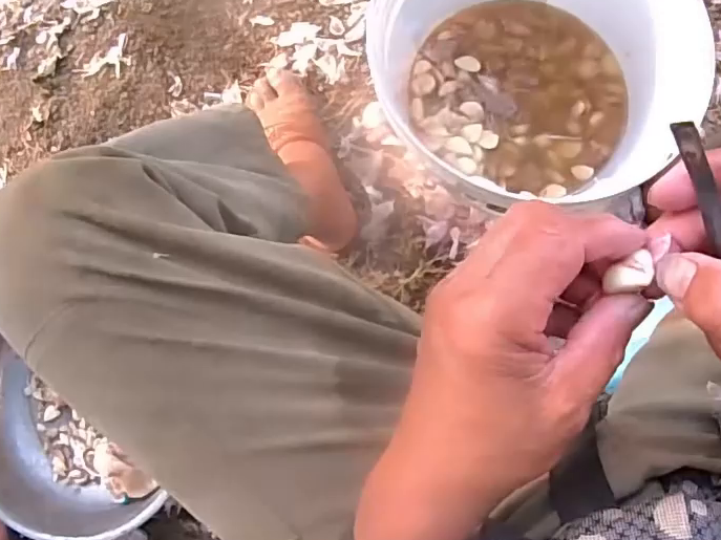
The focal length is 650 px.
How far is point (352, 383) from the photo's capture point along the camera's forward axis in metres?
0.36

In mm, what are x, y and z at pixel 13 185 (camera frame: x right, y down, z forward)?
(-189, -57, 319)

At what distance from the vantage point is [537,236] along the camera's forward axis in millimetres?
239

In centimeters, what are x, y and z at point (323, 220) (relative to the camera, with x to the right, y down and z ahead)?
(-4.1, -5.6, 72.0)

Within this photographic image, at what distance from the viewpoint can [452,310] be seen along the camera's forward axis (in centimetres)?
24.7

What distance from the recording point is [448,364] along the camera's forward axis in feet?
0.81

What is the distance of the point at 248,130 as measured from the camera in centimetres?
60.9

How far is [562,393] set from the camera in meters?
0.24

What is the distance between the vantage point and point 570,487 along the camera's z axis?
1.035 feet

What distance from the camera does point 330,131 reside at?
81.8 centimetres

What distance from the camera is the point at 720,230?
23.4cm
